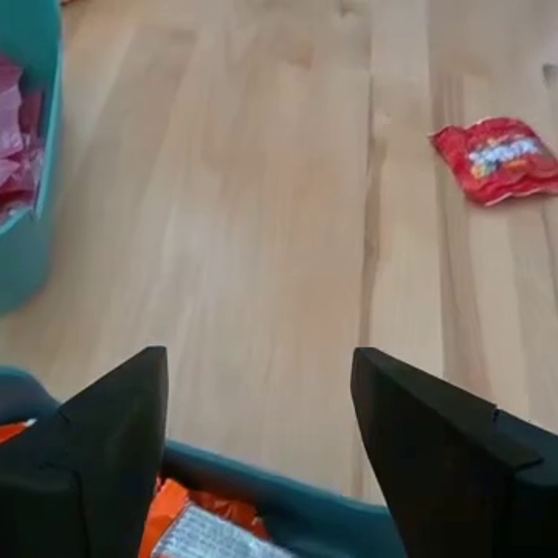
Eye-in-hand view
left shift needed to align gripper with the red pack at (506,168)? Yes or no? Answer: No
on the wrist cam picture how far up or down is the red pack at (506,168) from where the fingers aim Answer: Should be 13 millimetres up.
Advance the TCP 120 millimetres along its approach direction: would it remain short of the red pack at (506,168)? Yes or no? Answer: Yes
